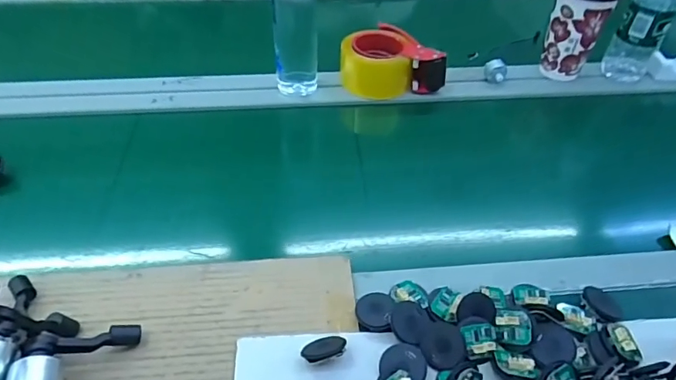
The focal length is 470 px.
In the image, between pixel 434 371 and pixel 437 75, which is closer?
pixel 434 371

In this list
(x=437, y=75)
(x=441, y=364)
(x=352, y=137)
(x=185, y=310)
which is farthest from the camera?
(x=352, y=137)

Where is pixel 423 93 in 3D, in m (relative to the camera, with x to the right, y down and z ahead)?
(0.127, -0.144, 0.709)

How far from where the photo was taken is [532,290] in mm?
454

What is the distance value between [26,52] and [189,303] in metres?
1.603

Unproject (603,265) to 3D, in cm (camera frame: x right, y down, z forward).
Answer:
(26.8, 7.6, 47.9)

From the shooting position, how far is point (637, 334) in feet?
1.503

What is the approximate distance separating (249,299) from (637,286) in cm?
38.3

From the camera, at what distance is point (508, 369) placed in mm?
388

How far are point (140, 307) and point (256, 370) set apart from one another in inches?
4.95

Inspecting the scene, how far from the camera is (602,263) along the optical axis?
0.479 metres

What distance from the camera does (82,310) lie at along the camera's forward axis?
42.8 cm

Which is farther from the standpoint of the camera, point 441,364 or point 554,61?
point 554,61

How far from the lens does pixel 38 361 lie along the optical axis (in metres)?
0.343

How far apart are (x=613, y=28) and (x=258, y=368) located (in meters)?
0.721

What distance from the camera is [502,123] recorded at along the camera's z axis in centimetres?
80.2

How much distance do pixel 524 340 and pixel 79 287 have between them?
1.334 ft

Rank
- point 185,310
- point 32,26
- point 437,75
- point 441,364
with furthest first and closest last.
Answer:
1. point 32,26
2. point 437,75
3. point 185,310
4. point 441,364

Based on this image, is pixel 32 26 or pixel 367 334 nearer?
pixel 367 334

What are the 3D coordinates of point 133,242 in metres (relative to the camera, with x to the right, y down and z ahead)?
(-0.457, 0.118, 1.058)

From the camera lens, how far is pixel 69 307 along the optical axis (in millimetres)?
429

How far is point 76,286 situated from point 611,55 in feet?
2.646

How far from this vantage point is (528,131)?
0.820 meters
